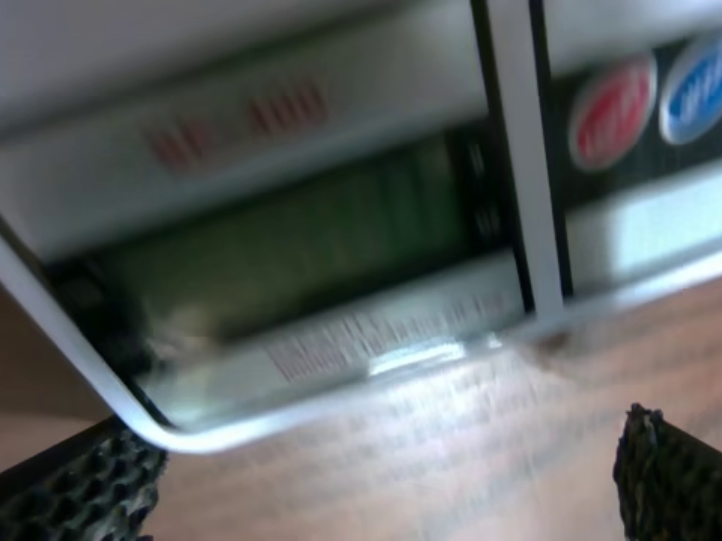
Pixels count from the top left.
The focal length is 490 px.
Q1. From the camera, how far is the spot at (x=551, y=212), in centimetres?
A1. 7.4 centimetres.

Q2. Estimate how far from the lens the spot at (x=355, y=211) is. Measure in centimetres.
A2. 7.0 centimetres.

Q3. What distance is the spot at (x=215, y=184) from the camera at, in centimetres?
A3. 6.6 centimetres.

Q4. depth from camera for the spot at (x=349, y=221)
Measure in centimetres.
A4. 7.1 centimetres.

